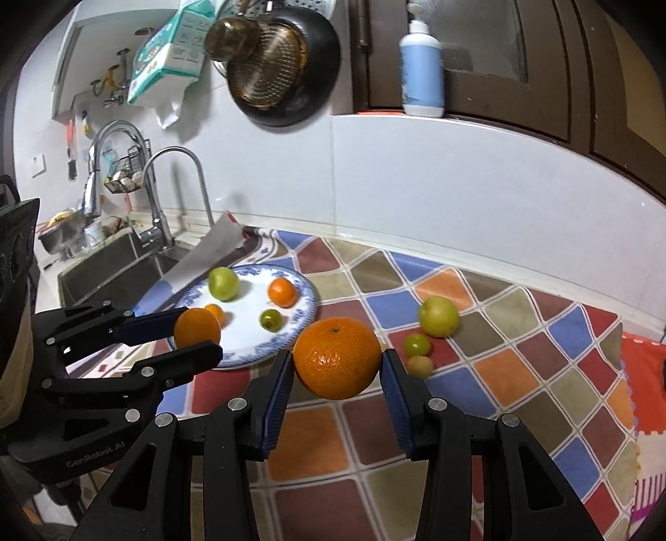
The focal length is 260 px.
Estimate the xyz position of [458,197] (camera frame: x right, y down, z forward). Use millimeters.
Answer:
(167, -122, 311)

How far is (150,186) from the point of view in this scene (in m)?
0.50

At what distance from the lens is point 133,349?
10.84 inches

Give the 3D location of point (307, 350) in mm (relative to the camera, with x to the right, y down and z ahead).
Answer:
(-13, 28, 110)

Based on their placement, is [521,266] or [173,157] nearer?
[521,266]

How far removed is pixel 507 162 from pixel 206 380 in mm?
451

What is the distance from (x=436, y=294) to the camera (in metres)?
0.35

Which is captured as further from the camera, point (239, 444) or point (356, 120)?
point (356, 120)

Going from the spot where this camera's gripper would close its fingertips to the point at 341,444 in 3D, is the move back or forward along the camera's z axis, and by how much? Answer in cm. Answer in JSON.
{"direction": "forward", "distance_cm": 6.3}

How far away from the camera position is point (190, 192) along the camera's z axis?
1.910 ft

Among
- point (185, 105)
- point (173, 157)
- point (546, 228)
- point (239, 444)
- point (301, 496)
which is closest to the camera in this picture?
point (239, 444)

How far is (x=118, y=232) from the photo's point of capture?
0.77m

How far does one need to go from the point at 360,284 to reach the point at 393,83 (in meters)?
0.34

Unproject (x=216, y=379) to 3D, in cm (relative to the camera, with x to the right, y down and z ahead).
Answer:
(-13.3, 10.2, 24.8)

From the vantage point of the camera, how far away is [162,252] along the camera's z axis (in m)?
0.58

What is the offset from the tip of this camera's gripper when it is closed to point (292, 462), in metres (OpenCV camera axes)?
(-0.038, 0.112, 0.048)

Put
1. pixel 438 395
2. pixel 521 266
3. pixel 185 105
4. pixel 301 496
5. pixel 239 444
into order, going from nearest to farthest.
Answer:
pixel 239 444 → pixel 301 496 → pixel 438 395 → pixel 521 266 → pixel 185 105

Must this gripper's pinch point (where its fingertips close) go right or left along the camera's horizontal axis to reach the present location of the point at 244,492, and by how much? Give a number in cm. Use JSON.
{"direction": "left", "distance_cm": 2.4}

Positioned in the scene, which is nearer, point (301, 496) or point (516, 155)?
point (301, 496)

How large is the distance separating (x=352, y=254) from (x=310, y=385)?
31.7 cm

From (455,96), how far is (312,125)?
0.23 meters

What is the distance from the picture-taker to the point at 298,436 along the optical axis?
0.20 m

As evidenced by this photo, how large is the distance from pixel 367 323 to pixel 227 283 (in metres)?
0.20

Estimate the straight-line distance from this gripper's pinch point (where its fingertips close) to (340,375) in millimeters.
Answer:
26

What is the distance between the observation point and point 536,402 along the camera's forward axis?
19.5 centimetres

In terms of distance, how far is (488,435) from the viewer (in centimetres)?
6.1

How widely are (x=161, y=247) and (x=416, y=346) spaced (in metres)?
0.69
